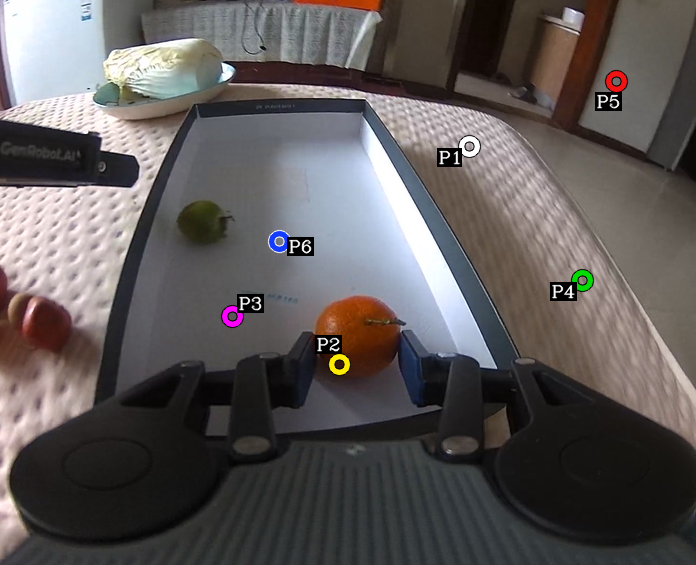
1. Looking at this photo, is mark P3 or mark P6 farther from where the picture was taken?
Mark P6.
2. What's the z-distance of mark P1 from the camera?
Roughly 37.6 cm.
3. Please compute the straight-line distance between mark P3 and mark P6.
Roughly 6.5 cm.
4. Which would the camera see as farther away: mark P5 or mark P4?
Mark P5.
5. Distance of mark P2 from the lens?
Roughly 13.3 cm.
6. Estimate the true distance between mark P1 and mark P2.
Roughly 33.9 cm.
